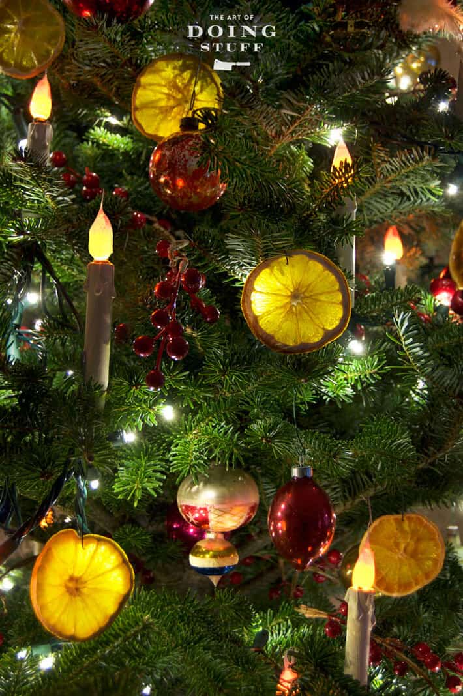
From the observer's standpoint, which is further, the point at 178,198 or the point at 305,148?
the point at 305,148

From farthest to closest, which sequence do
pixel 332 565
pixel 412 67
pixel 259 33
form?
pixel 412 67 > pixel 332 565 > pixel 259 33

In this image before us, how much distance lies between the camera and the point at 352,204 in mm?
727

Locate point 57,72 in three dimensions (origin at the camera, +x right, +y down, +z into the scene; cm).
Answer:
(-21, -34, 81)

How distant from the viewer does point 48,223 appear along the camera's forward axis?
2.32ft

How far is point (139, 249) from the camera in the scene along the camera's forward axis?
2.56 ft

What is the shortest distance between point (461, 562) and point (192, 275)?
702 mm

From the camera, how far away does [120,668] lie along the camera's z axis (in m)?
0.59

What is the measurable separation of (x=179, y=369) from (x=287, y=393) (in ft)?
0.40

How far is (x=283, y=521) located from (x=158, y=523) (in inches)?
12.5

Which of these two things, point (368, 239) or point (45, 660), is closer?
point (45, 660)

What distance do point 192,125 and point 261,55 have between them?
16 centimetres

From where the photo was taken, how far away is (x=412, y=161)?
2.39 feet

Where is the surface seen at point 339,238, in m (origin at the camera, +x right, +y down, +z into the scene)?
(0.11, -0.11, 0.69)

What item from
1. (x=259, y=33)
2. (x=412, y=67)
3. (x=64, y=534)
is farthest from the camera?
(x=412, y=67)

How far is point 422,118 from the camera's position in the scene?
2.64 ft

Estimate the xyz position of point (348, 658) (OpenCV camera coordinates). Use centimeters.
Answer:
(11, 30, 63)

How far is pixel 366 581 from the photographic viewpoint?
25.3 inches

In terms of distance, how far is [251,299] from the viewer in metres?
0.63

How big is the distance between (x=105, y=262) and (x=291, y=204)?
0.61ft

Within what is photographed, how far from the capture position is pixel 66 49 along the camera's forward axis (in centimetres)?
79

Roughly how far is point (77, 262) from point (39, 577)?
1.23 feet
